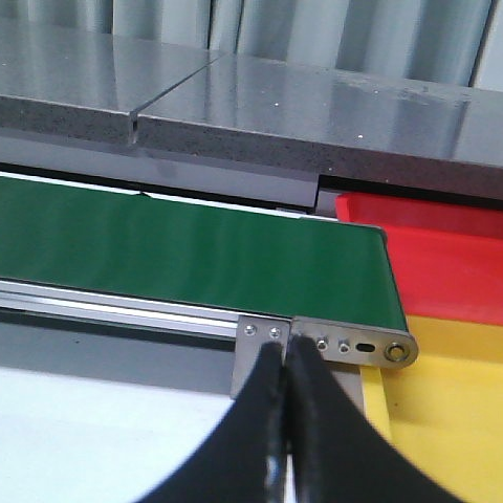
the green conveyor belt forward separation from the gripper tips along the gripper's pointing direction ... 25.7 cm
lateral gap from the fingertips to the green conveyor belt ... 18.1 cm to the left
